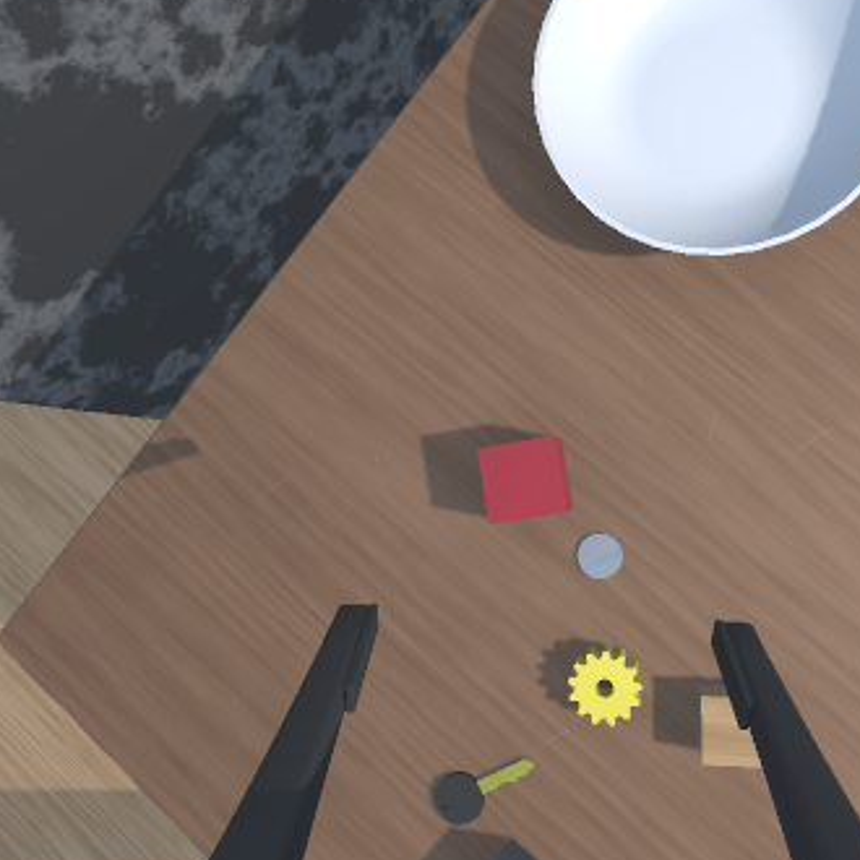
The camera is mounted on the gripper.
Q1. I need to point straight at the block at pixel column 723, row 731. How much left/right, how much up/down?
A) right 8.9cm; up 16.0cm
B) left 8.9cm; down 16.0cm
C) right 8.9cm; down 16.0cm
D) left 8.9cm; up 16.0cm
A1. C)

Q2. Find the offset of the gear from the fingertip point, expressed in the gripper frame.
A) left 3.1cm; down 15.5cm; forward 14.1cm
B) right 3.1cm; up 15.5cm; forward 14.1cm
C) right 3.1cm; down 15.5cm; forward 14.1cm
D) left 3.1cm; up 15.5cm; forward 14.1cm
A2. C)

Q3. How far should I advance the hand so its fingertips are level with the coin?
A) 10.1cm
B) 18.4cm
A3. B)

